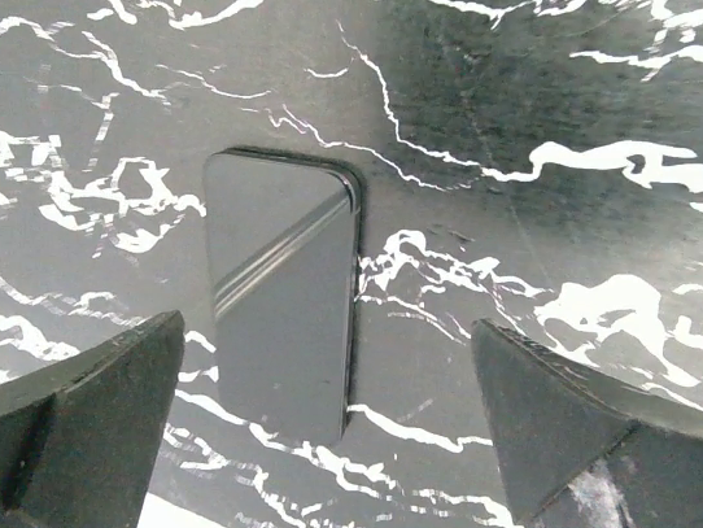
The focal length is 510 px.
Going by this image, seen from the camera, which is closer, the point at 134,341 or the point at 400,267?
the point at 134,341

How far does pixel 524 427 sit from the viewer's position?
0.114 meters

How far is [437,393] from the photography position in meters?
0.230

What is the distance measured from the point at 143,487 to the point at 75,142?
0.192m

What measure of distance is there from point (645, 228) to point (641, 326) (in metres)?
0.037

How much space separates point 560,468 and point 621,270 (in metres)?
0.104

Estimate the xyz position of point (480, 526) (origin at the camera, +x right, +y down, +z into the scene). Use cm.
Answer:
(6.5, 13.2, 25.5)

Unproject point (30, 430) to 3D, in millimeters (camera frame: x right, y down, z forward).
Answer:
(-48, 25, 73)

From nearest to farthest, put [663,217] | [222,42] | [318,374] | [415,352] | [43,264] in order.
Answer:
1. [663,217]
2. [222,42]
3. [415,352]
4. [318,374]
5. [43,264]

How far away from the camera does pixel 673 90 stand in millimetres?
151

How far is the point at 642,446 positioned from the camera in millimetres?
73

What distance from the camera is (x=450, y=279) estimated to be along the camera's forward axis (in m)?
0.203

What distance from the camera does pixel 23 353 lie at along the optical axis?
0.350 m

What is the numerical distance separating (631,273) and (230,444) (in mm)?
237

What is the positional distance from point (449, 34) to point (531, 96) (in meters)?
0.033

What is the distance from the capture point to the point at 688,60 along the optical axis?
0.147 metres

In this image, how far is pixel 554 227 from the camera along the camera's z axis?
0.180m

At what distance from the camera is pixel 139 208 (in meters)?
0.248

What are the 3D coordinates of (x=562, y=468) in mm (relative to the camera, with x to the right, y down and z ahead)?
(40, 39, 96)

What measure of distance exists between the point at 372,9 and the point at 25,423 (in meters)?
0.158

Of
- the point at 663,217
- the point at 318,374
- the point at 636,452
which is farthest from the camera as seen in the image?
the point at 318,374

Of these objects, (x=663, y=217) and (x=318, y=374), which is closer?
(x=663, y=217)

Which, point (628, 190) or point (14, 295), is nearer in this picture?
point (628, 190)
